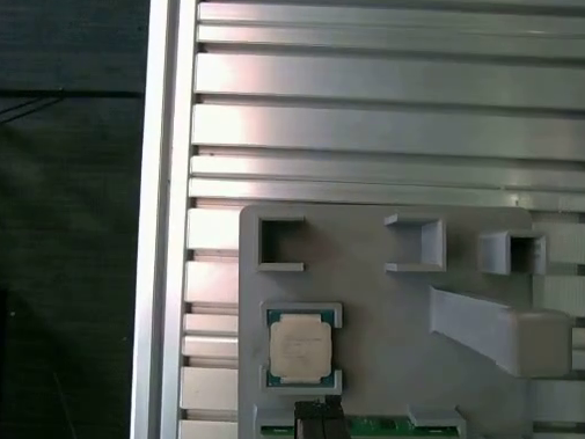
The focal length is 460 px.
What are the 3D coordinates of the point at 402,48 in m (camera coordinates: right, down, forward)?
(0.085, -0.132, 0.359)

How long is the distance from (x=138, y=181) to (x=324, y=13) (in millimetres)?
971

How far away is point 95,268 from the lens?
3.956 ft

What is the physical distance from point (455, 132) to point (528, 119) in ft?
0.188

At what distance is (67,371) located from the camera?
1.178m

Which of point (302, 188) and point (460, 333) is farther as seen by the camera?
point (302, 188)

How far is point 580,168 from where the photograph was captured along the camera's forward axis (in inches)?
13.89

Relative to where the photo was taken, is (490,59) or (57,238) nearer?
(490,59)

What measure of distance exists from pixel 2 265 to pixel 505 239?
50.73 inches

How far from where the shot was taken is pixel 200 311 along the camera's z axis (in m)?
0.348

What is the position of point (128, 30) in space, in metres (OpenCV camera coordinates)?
(-0.447, -0.512, 1.263)

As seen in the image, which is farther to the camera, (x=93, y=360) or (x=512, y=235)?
(x=93, y=360)

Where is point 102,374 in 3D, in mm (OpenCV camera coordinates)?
(-496, 406, 1178)

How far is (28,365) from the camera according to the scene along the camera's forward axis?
1.179 m

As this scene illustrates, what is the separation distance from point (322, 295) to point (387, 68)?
0.180 metres

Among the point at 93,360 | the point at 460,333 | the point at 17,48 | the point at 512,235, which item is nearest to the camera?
the point at 460,333

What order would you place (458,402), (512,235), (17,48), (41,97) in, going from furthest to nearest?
(17,48) → (41,97) → (458,402) → (512,235)

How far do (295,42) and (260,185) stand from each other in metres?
0.115

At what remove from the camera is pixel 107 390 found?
1.174 meters

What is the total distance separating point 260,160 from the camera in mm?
353

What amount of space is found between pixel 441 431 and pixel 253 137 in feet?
0.824

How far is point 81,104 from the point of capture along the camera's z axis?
124.6 cm

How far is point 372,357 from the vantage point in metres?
0.334
